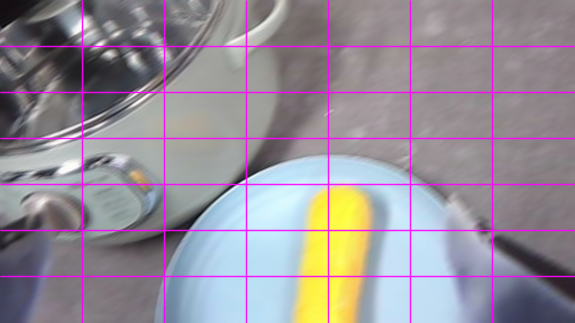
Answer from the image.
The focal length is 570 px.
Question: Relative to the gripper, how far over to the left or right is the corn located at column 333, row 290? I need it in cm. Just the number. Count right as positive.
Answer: 4.7

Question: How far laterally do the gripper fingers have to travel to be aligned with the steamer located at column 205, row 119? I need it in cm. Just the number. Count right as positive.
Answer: -3.0

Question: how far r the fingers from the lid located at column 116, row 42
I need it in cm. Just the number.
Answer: 40.6

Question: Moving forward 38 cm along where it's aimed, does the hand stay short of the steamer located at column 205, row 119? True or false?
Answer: false

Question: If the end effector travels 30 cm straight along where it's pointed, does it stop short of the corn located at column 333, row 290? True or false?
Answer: false

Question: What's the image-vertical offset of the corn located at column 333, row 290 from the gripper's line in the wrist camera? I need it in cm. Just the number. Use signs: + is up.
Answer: -13.9

